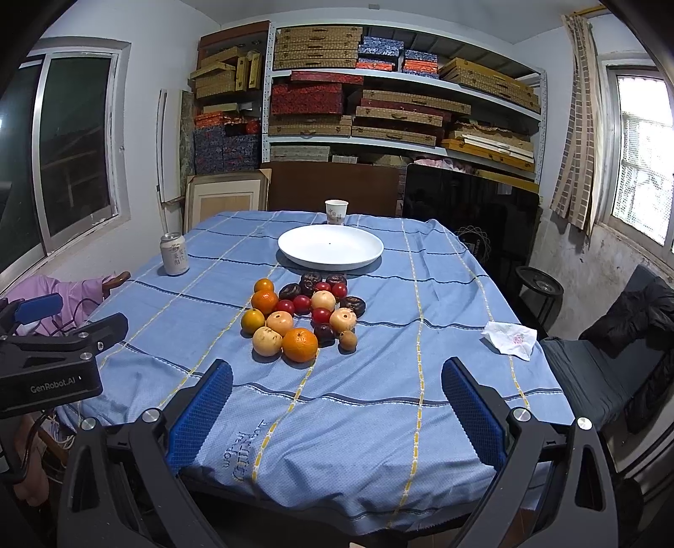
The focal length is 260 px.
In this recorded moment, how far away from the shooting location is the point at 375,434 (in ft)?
0.787

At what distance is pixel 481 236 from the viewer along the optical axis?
146.5 centimetres

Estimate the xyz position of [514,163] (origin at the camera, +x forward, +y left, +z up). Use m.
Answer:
(1.277, -1.164, 0.819)

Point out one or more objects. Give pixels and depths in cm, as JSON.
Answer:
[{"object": "drink can", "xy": [174, 254], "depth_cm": 48.8}, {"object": "empty white plate", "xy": [331, 247], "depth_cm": 66.5}, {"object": "paper cup", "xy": [336, 212], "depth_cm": 78.0}, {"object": "crumpled tissue", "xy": [510, 338], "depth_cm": 35.1}]

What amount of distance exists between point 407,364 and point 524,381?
0.608ft

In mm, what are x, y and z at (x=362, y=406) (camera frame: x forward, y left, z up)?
(275, -27, -136)

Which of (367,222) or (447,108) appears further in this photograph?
(447,108)

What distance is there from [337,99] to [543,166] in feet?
4.924

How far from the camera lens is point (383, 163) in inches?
60.15

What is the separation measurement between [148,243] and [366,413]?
1.727m

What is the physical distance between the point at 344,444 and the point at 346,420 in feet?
0.104

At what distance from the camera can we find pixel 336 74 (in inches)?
44.13

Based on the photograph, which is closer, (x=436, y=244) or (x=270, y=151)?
(x=436, y=244)

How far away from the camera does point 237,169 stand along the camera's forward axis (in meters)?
1.606

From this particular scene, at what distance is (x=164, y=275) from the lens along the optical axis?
19.97 inches

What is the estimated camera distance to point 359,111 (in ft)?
4.265

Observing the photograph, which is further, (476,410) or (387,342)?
(387,342)

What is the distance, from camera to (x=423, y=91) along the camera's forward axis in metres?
1.314
